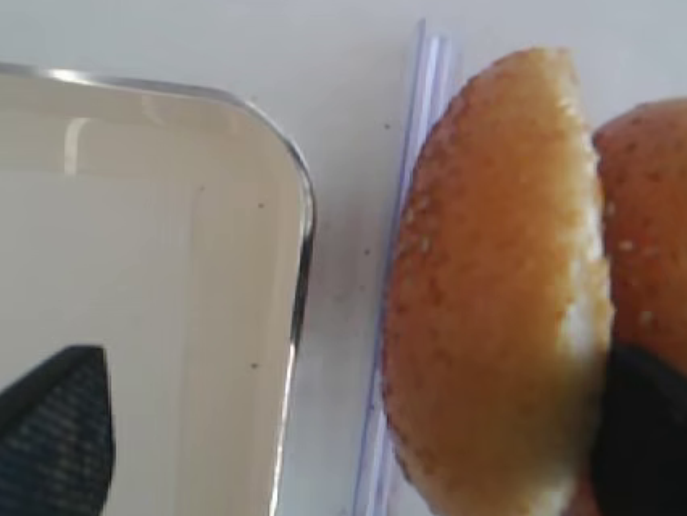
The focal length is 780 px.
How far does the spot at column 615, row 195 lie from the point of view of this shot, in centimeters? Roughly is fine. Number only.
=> 14
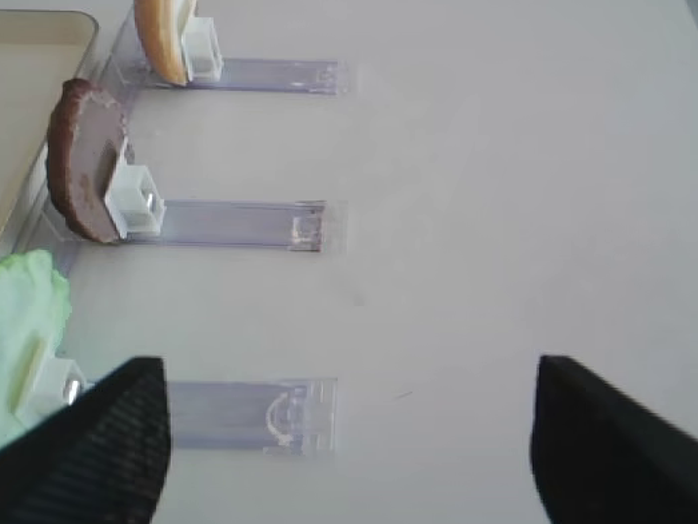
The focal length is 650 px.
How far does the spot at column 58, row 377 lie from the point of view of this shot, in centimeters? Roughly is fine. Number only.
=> 30
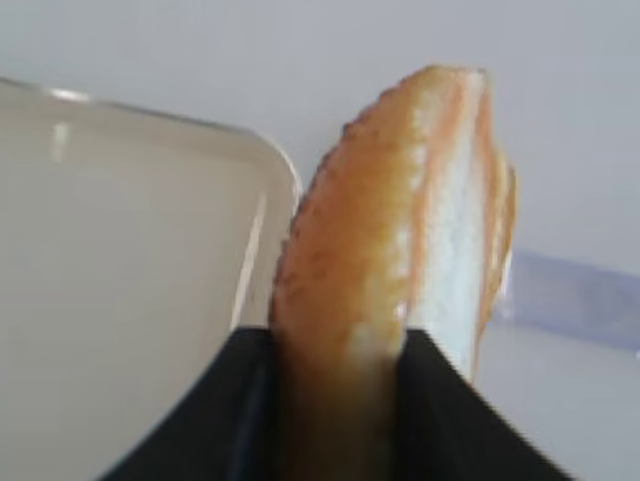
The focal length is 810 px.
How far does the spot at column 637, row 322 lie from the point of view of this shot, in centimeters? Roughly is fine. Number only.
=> 36
